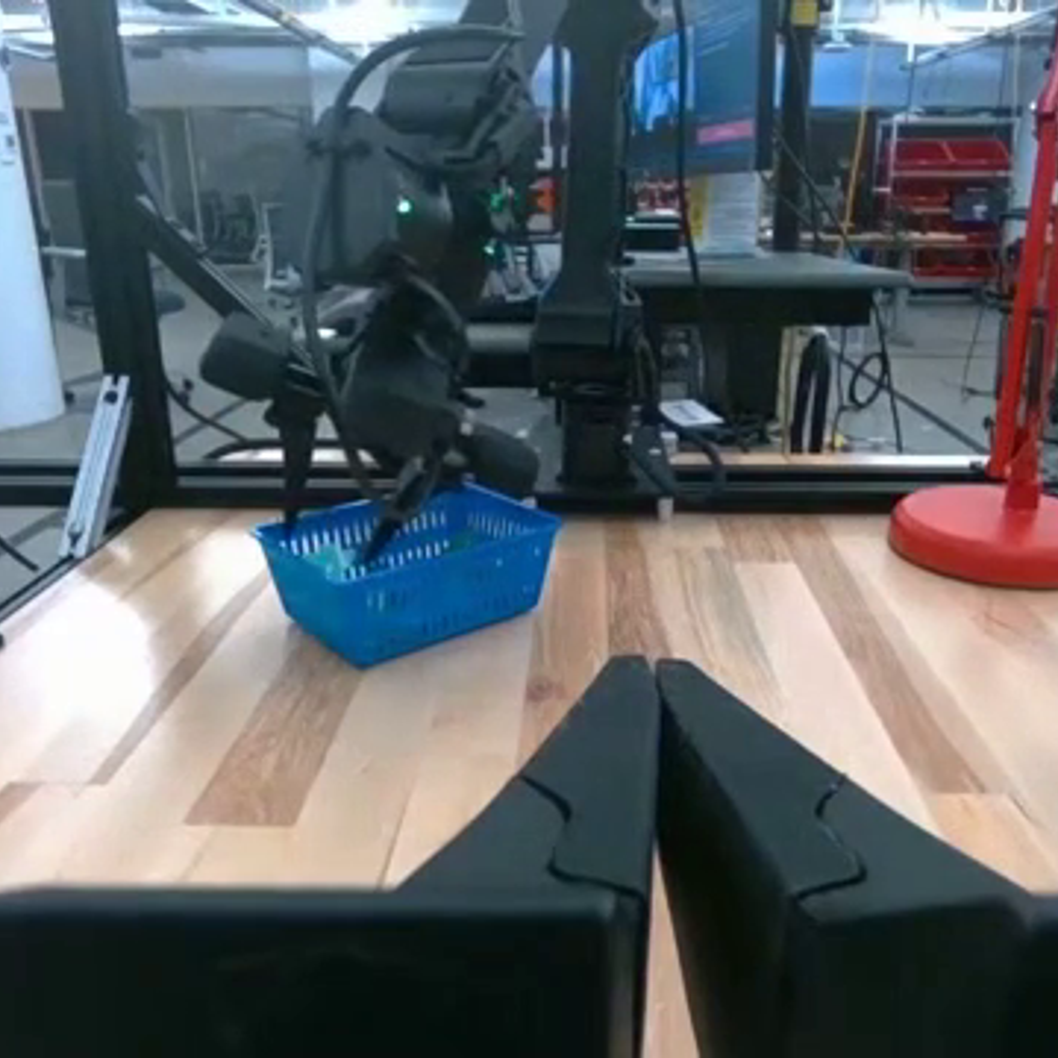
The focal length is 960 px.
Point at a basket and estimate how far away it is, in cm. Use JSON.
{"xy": [459, 571], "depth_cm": 52.4}
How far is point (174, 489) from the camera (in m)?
0.77
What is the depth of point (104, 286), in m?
0.71
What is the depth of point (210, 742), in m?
0.44
